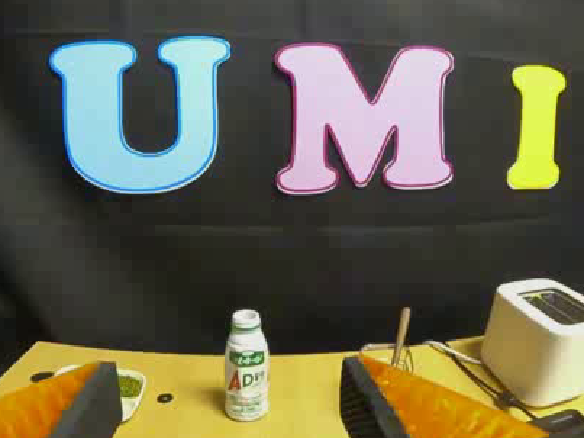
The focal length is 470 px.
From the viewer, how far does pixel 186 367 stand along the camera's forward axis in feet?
2.591

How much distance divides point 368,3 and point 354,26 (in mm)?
63

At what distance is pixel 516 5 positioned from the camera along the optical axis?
81.9 cm

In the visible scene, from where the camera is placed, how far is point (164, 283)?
0.829 meters

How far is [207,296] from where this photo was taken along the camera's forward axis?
84.9cm

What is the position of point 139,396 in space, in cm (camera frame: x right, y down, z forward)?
(-22.4, 32.6, 65.6)

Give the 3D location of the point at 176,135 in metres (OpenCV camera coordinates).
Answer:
(-0.202, -0.164, 0.778)

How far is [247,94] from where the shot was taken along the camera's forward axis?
2.594 ft

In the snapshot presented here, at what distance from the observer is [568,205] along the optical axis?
0.973 metres

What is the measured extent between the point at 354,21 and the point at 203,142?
38.0cm

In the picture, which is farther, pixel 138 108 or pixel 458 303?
pixel 458 303

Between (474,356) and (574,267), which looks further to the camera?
(574,267)

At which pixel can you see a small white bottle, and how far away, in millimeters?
(247, 366), 618 millimeters

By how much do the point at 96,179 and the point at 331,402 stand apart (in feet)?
1.935

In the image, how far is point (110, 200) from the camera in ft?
2.565

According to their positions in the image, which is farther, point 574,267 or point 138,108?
point 574,267

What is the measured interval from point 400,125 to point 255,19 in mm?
350

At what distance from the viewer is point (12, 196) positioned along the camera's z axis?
0.740 metres
